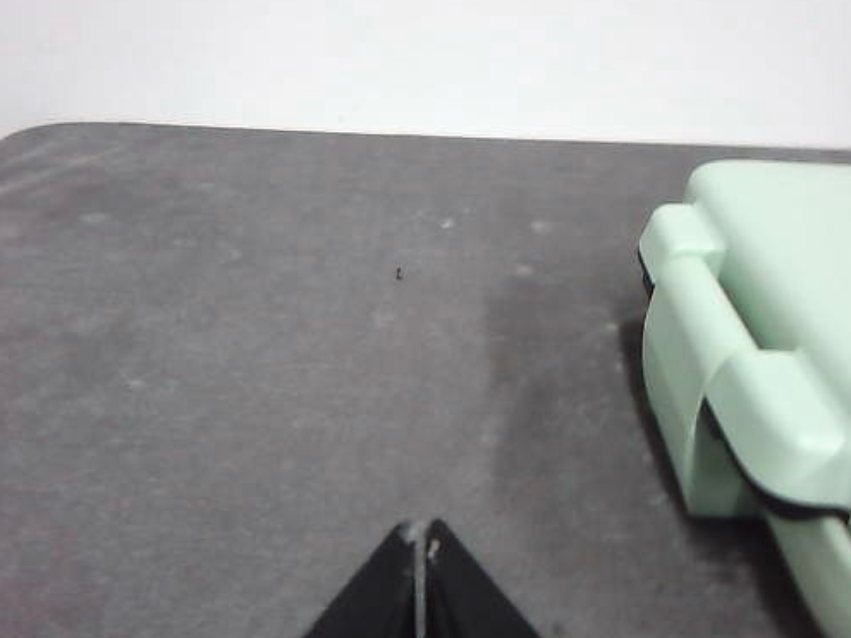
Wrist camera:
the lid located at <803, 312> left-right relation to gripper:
Right.
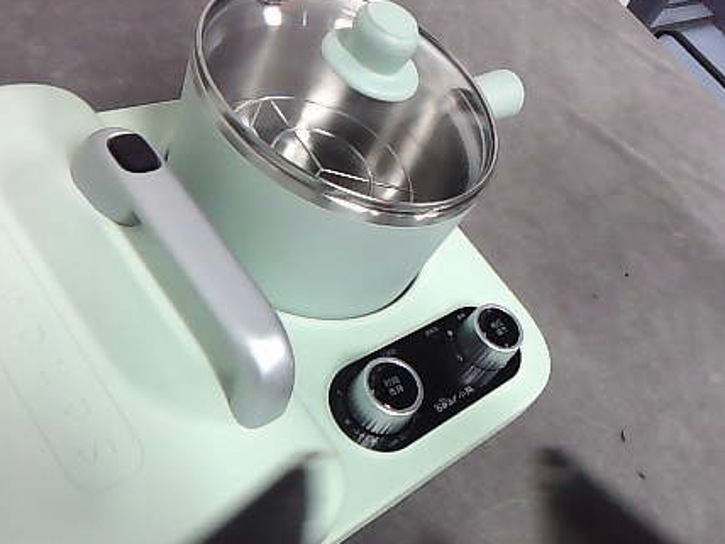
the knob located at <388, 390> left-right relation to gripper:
Left.
